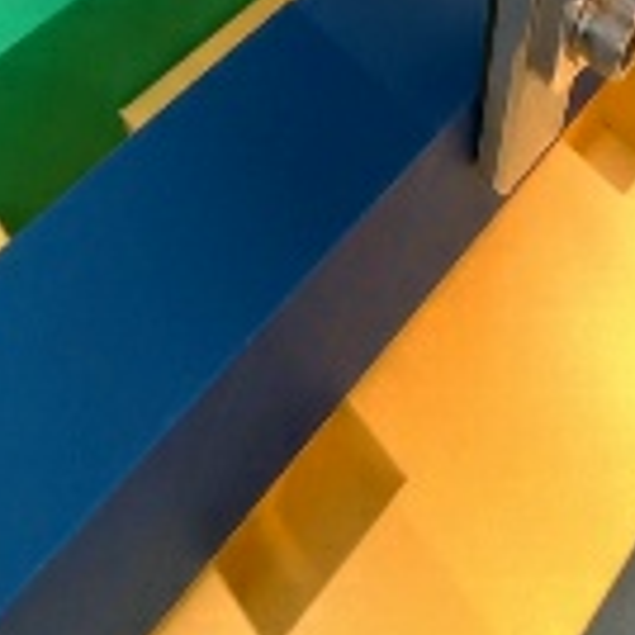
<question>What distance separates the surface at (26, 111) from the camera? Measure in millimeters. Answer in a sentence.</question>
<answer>Looking through the camera, the surface at (26, 111) is about 161 millimeters away.</answer>
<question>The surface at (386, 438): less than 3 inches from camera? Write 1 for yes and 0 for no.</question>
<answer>0</answer>
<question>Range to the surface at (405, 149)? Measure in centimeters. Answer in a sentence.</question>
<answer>The distance between the lens and the surface at (405, 149) is 11.5 centimeters.</answer>
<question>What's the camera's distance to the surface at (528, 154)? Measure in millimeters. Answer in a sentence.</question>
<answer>The estimated depth of the surface at (528, 154) from the camera is 124 millimeters.</answer>
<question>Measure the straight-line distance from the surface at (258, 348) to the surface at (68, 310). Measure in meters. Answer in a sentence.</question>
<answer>The surface at (258, 348) and the surface at (68, 310) sit about 0.026 meters from each other.</answer>
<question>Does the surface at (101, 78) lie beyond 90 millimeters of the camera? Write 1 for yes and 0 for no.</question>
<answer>1</answer>
